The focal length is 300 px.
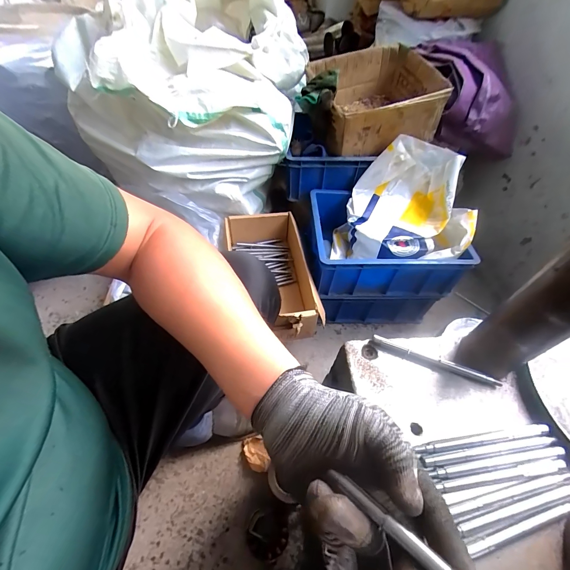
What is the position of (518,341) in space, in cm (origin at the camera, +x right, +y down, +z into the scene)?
(26.0, 6.2, 33.7)

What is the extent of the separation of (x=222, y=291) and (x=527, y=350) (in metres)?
0.34

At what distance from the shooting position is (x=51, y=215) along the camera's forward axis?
0.809 feet

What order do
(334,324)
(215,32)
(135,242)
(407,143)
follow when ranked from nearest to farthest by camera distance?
1. (135,242)
2. (215,32)
3. (407,143)
4. (334,324)

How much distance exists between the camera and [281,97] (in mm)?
788

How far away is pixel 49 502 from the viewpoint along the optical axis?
0.819 ft

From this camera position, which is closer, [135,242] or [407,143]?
[135,242]

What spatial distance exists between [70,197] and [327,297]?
65.1 cm

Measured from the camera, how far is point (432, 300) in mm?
867

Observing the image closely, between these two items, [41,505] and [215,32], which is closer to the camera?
[41,505]

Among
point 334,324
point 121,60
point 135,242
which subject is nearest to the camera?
point 135,242

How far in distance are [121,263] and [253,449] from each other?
0.56 meters

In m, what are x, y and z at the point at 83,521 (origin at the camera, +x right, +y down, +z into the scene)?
(-0.180, 0.211, 0.270)

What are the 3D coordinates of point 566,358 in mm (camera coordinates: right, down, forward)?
(361, 94, 388)

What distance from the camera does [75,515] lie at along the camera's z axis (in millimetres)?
265

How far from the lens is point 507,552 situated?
28.7cm

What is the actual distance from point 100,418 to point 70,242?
0.644 feet

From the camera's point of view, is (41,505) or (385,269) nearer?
(41,505)

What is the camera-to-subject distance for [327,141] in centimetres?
84.2

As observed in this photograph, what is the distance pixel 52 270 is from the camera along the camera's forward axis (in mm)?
274

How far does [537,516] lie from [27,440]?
46.0cm

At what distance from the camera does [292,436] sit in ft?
0.76
